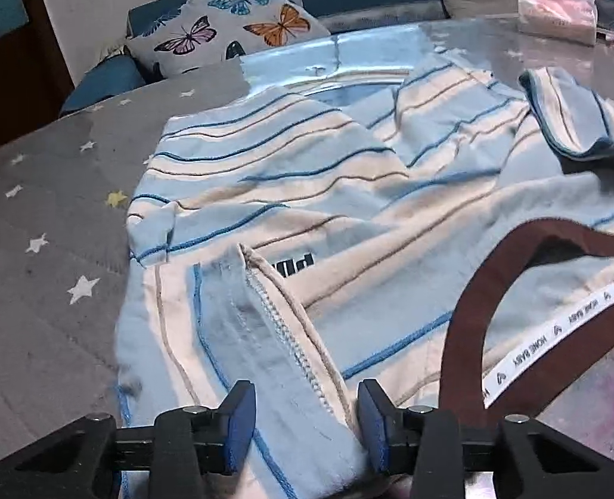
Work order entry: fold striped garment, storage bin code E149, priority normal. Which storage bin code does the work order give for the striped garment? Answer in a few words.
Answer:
Bin code E149
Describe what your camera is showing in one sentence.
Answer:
A blue and cream striped garment lies spread out on a grey star-patterned sheet, next to a brown band, with a butterfly-print cushion behind and black gripper fingers in the foreground.
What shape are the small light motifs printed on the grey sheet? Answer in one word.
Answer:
Stars
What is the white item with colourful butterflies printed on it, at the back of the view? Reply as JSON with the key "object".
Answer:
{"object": "cushion"}
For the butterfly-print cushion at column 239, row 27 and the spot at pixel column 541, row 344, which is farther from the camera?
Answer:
The butterfly-print cushion at column 239, row 27.
